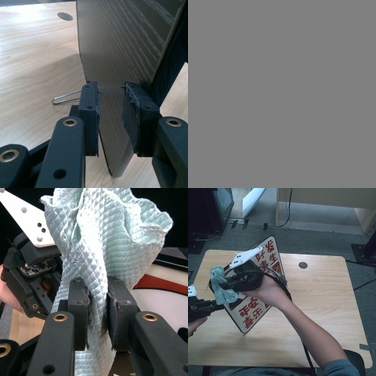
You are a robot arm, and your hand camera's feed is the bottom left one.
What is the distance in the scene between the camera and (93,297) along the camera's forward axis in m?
0.09

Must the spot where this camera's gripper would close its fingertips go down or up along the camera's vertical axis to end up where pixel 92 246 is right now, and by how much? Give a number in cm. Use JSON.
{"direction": "up", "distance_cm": 2.3}

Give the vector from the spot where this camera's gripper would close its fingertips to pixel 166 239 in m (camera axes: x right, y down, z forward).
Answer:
(0.523, -0.317, 1.164)

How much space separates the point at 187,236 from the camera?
4.160ft

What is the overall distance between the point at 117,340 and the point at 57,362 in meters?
0.04

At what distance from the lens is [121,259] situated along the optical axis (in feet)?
0.29

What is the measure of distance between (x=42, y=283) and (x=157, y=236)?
166 millimetres

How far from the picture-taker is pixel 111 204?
7.9 centimetres

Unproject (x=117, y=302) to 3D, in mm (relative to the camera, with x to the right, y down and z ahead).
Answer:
(10, 9, 75)

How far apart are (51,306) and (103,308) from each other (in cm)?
10.7

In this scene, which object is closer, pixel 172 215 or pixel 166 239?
pixel 172 215

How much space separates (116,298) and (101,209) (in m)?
0.04

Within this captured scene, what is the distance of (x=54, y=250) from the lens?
0.569 feet

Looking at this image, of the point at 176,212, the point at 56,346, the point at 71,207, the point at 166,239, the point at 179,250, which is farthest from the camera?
the point at 179,250

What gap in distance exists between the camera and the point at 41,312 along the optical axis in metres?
0.18

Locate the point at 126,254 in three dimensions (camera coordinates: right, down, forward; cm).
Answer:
(1.6, -1.4, 8.5)

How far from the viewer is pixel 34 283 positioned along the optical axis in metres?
0.19

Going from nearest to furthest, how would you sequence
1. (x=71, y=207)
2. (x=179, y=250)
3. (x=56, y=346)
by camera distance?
(x=56, y=346) → (x=71, y=207) → (x=179, y=250)

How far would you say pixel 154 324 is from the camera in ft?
0.21

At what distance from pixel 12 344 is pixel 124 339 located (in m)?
0.05

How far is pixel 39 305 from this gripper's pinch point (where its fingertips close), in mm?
91

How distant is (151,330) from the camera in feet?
0.20

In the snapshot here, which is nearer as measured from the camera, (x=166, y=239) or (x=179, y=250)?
(x=166, y=239)

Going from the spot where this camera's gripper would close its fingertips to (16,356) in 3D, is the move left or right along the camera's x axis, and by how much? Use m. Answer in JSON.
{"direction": "left", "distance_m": 0.025}

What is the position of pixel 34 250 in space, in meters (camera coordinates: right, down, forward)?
(-0.058, -0.030, 0.164)

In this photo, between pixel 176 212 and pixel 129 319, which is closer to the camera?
pixel 129 319

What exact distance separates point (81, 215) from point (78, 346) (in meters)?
0.06
